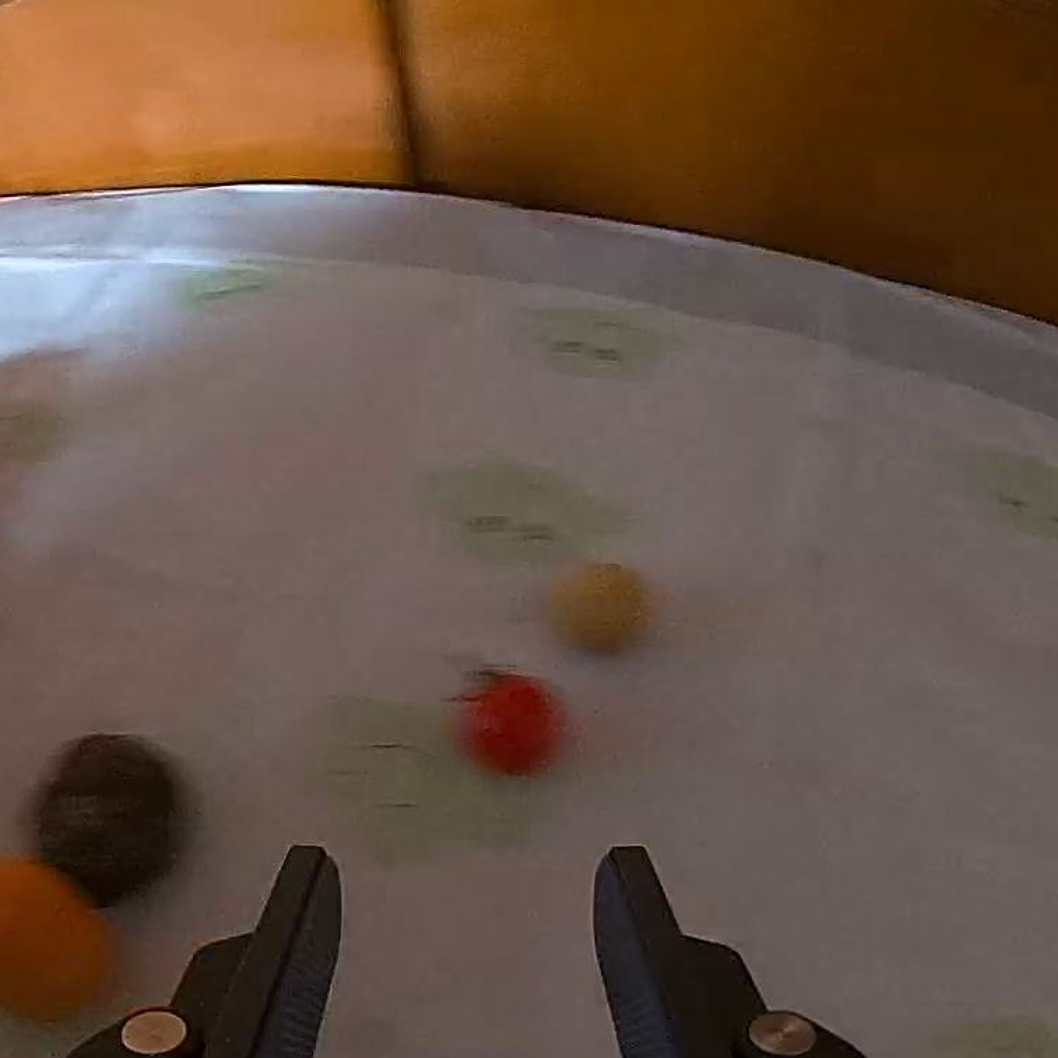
**In standard image coordinates, where y grows downward, which of the small yellow fruit @ (600, 605) or the dark fruit @ (108, 815) has the smaller y value?
A: the dark fruit
B: the small yellow fruit**
B

**Which half of a mirrored copy of this photo contains the dark fruit @ (108, 815), right or left?
A: right
B: left**
A

**Does nudging the small yellow fruit @ (600, 605) on its right side, as the camera sees it, move it farther or closer, relative to the dark fruit @ (108, 815)?
A: farther
B: closer**
B

